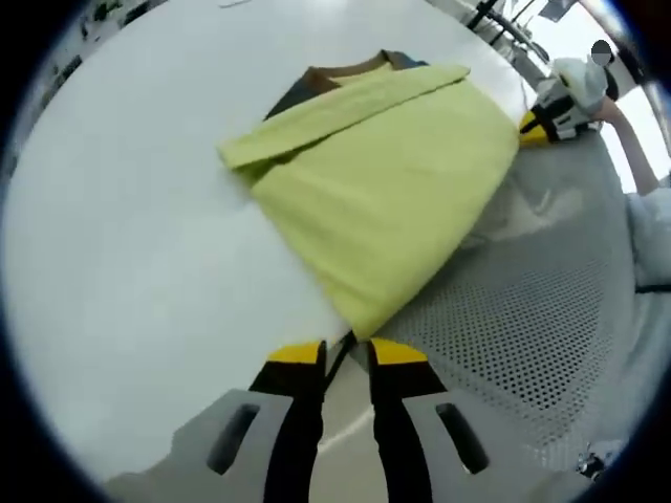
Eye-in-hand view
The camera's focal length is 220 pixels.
Is the yellow-green garment at pixel column 388, row 199 set back farther from the camera than the brown collar at pixel column 341, row 73?
[a] Yes
[b] No

b

From this vantage point, how far off is the spot at column 213, row 391?
[a] 115 millimeters
[b] 229 millimeters

a

How far is the spot at column 404, row 65 to the brown collar at pixel column 341, row 73?
[a] 153 millimeters
[b] 98 millimeters
[c] 239 millimeters

b

What is the direct line distance between the yellow-green garment at pixel column 388, row 199 and the spot at column 432, row 151?
[a] 76 millimeters
[b] 9 millimeters
[c] 37 millimeters
[d] 18 millimeters

a

Measure the spot at column 275, row 211 to the spot at column 213, row 391, straight line.
[a] 141 millimeters
[b] 78 millimeters

a

